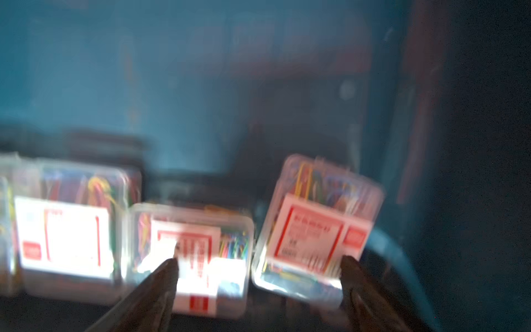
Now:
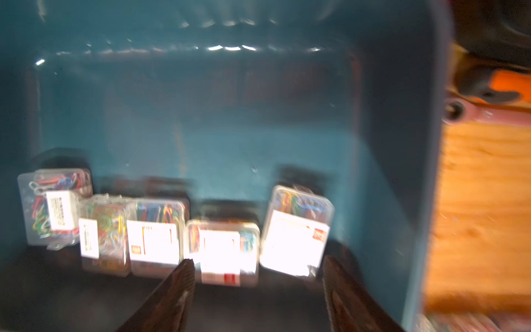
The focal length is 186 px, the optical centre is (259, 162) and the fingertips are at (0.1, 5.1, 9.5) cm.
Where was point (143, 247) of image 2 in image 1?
[45, 246]
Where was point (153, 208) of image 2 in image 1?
[72, 179]
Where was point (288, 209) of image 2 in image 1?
[305, 193]
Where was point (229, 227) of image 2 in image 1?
[204, 219]
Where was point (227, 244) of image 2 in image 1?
[199, 245]
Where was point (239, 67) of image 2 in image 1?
out of view
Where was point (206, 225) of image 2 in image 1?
[166, 214]
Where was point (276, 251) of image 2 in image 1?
[280, 261]
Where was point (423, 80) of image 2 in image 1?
out of view
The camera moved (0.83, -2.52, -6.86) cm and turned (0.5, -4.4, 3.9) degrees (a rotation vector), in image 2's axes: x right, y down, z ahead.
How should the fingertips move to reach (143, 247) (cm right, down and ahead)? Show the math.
Match in image 1: (45, 246)
Lens distortion: small
Corrected for the turn = (45, 246) rotated by (-0.5, 4.4, -3.9) degrees = (80, 254)
Shift in x = 80 - 143 = -63 px
Pixels from centre = 80 - 259 = -179 px
Depth = (focal length × move right - pixels from centre × move ahead) / shift = (186 × 0.83 - (-179) × (-6.86)) / (-63) = (154.38 - 1227.94) / (-63) = -1073.56 / (-63) = 17.0 cm
Right of the camera ≈ -10.7 cm
Down from the camera ≈ 7.3 cm
Offset = (right, down, depth) - fingertips = (-10.7, 7.3, 17.0) - (0.1, 5.1, 9.5) = (-10.8, 2.2, 7.5) cm
Between the fingers? no
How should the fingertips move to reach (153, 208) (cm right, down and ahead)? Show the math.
Match in image 1: (72, 179)
Lens distortion: small
Corrected for the turn = (72, 179) rotated by (-0.5, 4.4, -3.9) degrees = (100, 191)
Shift in x = 100 - 153 = -53 px
Pixels from centre = 100 - 259 = -159 px
Depth = (focal length × move right - pixels from centre × move ahead) / shift = (186 × 0.83 - (-159) × (-6.86)) / (-53) = (154.38 - 1090.74) / (-53) = -936.36 / (-53) = 17.7 cm
Right of the camera ≈ -10.1 cm
Down from the camera ≈ 4.1 cm
Offset = (right, down, depth) - fingertips = (-10.1, 4.1, 17.7) - (0.1, 5.1, 9.5) = (-10.2, -1.0, 8.2) cm
Between the fingers? no
